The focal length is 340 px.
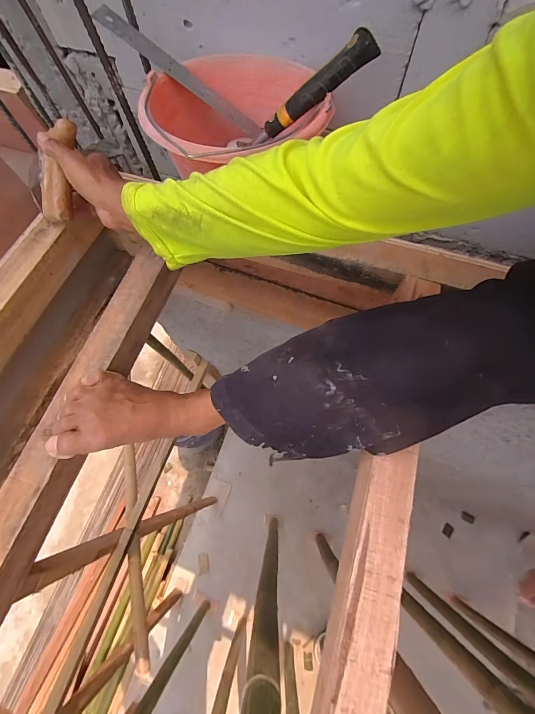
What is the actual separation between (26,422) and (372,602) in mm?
604

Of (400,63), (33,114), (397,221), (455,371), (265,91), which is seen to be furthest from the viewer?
(33,114)

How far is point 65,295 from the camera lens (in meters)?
0.68

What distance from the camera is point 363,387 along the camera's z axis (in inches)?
12.62

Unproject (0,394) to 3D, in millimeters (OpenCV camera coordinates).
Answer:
(-465, 55, 606)

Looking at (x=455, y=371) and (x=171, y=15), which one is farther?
(x=171, y=15)

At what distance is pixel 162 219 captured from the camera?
1.085 ft

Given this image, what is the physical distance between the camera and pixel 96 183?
345mm

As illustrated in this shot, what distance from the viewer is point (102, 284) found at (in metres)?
0.71

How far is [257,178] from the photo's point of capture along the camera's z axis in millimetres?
262

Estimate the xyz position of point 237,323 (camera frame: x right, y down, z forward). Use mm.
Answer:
(-92, -121, 1069)

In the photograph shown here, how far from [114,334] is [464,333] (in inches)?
15.90

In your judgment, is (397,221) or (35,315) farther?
(35,315)

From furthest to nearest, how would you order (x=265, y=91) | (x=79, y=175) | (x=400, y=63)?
(x=265, y=91), (x=400, y=63), (x=79, y=175)

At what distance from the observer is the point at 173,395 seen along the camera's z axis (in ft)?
1.52

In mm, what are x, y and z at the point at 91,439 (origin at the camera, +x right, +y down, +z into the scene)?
(-198, 86, 401)

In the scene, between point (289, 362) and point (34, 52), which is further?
point (34, 52)

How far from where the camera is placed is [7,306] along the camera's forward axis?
48.7 centimetres

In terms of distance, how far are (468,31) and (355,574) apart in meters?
0.60

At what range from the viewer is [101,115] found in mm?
637

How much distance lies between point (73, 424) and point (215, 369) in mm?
1532

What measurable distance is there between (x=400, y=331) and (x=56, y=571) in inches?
56.28

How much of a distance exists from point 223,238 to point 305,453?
0.29m
